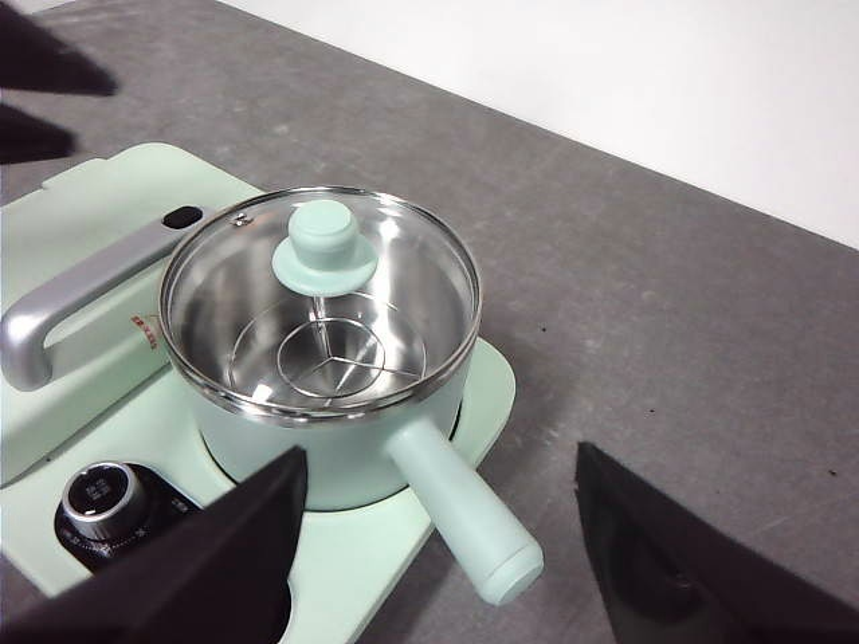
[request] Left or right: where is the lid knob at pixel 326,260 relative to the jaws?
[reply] left
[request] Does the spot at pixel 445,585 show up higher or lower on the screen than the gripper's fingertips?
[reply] lower
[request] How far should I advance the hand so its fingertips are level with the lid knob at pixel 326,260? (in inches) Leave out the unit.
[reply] 6.2
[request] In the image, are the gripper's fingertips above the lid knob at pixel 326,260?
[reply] no
